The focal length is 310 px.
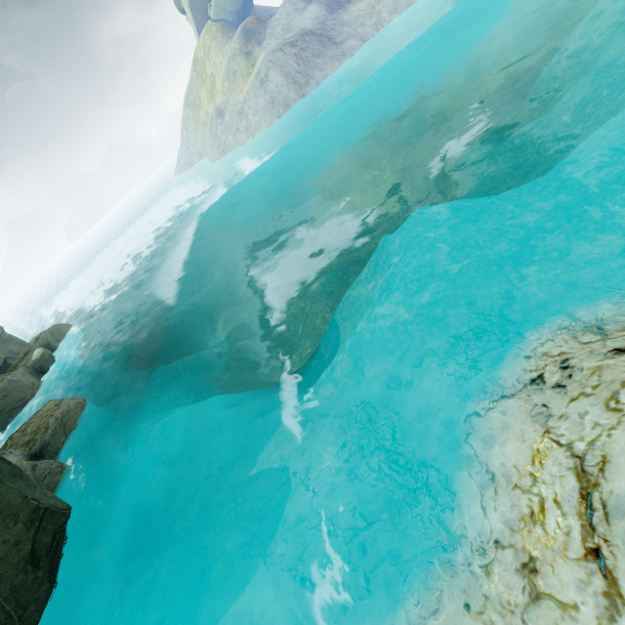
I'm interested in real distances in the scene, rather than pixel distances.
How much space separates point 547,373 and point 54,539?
829 cm

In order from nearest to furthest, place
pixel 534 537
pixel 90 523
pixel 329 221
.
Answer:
pixel 534 537
pixel 90 523
pixel 329 221

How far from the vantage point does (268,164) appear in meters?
28.2

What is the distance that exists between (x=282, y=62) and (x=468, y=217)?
1274 inches

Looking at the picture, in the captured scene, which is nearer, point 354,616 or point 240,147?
point 354,616

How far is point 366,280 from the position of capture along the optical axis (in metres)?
9.66

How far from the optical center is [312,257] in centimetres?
2441

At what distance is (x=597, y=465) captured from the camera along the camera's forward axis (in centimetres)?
249

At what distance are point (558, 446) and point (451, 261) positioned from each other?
12.4 ft

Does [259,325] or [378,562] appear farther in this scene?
[259,325]

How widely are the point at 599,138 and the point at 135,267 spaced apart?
6262 cm

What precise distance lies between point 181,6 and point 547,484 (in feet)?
234

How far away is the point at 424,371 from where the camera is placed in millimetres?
4863

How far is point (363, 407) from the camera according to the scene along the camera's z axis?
5.28 meters

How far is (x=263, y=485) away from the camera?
5793 millimetres

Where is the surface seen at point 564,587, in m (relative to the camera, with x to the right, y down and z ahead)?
(1.89, 2.06, 2.34)

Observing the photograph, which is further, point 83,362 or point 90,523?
point 83,362

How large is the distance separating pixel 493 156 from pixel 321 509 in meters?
13.8

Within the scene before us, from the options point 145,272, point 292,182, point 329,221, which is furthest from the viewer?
point 145,272

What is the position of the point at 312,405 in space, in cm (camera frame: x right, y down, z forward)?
(-1, 204, 682)

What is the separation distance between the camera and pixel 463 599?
2.80 meters

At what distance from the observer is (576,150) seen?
623 cm

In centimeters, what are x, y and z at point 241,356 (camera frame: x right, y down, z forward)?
(-406, 255, 1794)
